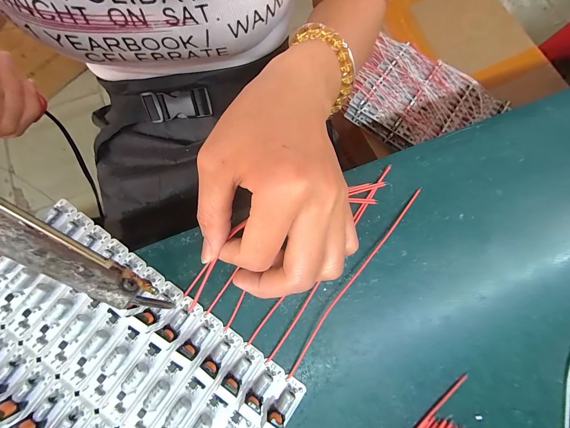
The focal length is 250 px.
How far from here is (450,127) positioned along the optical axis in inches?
18.38

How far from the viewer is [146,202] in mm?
315

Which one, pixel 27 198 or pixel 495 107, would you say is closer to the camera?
pixel 495 107

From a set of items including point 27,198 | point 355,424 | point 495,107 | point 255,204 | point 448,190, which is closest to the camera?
point 255,204

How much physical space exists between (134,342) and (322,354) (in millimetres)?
111

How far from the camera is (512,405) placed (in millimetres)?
146

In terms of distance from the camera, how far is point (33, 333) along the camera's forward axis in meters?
0.15

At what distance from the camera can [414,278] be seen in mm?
159

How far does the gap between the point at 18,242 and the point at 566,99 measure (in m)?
0.34

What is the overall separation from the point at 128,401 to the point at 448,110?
604 mm

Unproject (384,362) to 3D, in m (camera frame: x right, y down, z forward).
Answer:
(0.059, 0.088, 0.150)

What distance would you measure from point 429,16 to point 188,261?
0.98 metres

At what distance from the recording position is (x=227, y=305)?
15.5 cm

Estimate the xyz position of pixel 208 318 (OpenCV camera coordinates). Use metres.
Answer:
(-0.046, 0.063, 0.152)

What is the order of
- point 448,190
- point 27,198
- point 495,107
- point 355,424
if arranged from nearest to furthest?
point 355,424, point 448,190, point 495,107, point 27,198

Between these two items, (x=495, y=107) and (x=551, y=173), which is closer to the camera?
(x=551, y=173)

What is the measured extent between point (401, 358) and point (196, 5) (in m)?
0.27

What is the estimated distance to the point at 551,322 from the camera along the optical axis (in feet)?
0.51

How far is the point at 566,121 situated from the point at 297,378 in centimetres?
26.0

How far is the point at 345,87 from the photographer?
186 millimetres

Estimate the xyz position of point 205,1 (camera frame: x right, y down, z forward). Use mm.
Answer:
(-56, -148, 177)

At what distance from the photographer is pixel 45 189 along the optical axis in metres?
0.96

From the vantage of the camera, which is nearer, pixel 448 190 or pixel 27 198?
pixel 448 190
